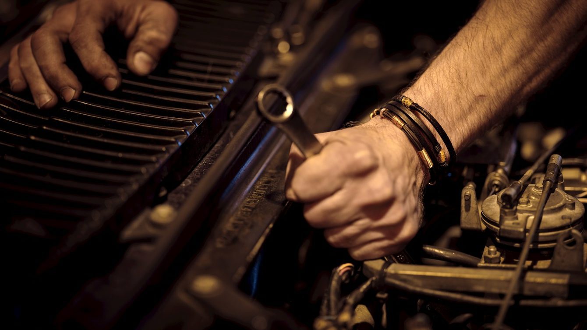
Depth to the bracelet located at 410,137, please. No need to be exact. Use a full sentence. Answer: The bracelet located at 410,137 lies at roughly 50 cm from the camera.
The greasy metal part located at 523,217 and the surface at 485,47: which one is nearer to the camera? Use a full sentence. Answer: The nearer to the camera, of the greasy metal part located at 523,217 and the surface at 485,47, is the greasy metal part located at 523,217.
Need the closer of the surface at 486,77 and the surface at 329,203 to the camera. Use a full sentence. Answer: Depth-wise, of the surface at 486,77 and the surface at 329,203, the nearer is the surface at 329,203.
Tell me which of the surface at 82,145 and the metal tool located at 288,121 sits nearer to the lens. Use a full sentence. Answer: Between the surface at 82,145 and the metal tool located at 288,121, the lens is nearest to the metal tool located at 288,121.
